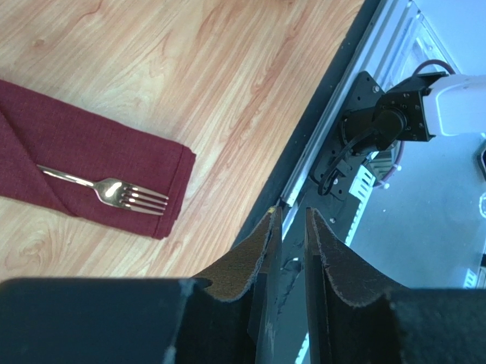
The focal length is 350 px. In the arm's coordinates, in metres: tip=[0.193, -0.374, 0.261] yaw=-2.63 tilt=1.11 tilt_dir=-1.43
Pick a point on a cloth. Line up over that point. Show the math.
Cloth: pixel (13, 129)
Going straight down, the gripper lands at: (152, 212)
Offset right in the picture ≈ -0.109 m
Offset up in the picture ≈ 0.063 m
Picture right, in the arm's axes = (cos(yaw), sin(yaw)) = (cos(-2.63), sin(-2.63)) = (-0.872, -0.490)
Picture up, in the arm's axes = (-sin(yaw), cos(yaw)) = (0.490, -0.872)
Move = offset right × picture right + offset up × picture up = -0.109 × (-0.872, -0.490) + 0.063 × (0.490, -0.872) = (0.126, -0.002) m
Goal = tip + move = (0.193, -0.374) + (0.126, -0.002) = (0.319, -0.376) m
Length of the move = √(0.126² + (-0.002)²) = 0.126 m
Lined up before the move (within 0.02 m)? 0.126 ≥ 0.02, so no
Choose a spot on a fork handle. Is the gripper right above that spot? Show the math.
Fork handle: pixel (49, 171)
Going straight down, the gripper lands at: (152, 212)
Offset right in the picture ≈ -0.083 m
Offset up in the picture ≈ 0.032 m
Picture right, in the arm's axes = (cos(yaw), sin(yaw)) = (cos(-2.63), sin(-2.63)) = (-0.872, -0.490)
Picture up, in the arm's axes = (-sin(yaw), cos(yaw)) = (0.490, -0.872)
Move = offset right × picture right + offset up × picture up = -0.083 × (-0.872, -0.490) + 0.032 × (0.490, -0.872) = (0.088, 0.013) m
Goal = tip + move = (0.193, -0.374) + (0.088, 0.013) = (0.281, -0.361) m
Length of the move = √(0.088² + 0.013²) = 0.089 m
Lined up (within 0.02 m)? 0.089 ≥ 0.02, so no
